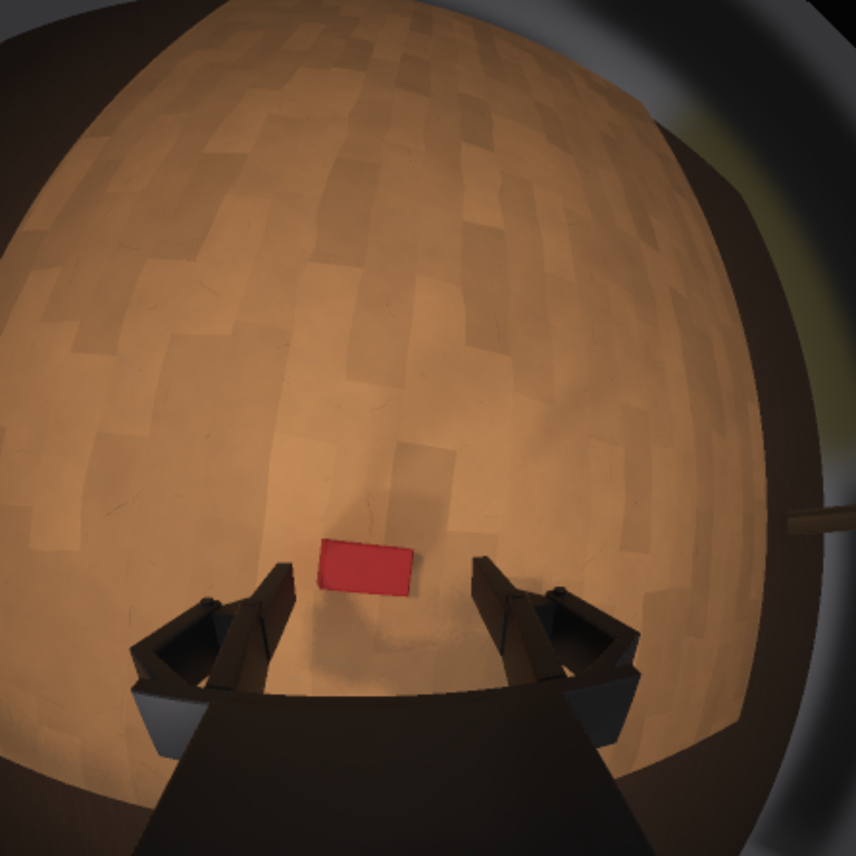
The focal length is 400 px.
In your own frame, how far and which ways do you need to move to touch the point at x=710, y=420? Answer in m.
right 0.336 m, up 0.077 m, forward 0.160 m
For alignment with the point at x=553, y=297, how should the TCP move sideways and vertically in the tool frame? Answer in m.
right 0.136 m, up 0.165 m
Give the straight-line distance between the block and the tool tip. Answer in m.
roughly 0.030 m
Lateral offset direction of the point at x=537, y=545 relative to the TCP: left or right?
right
